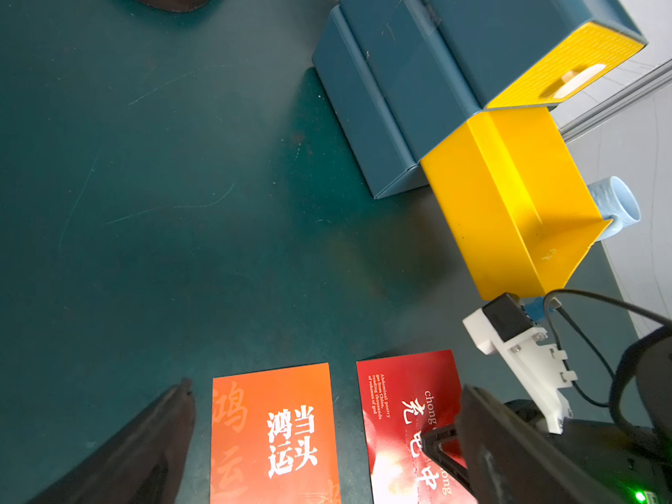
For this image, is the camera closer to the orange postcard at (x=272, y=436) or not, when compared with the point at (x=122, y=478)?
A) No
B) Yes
A)
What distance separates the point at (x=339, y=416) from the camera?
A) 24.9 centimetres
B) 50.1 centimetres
A)
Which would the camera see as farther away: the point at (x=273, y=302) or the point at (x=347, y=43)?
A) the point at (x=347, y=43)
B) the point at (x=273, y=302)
A)
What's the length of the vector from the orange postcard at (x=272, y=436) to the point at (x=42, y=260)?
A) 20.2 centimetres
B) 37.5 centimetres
A)
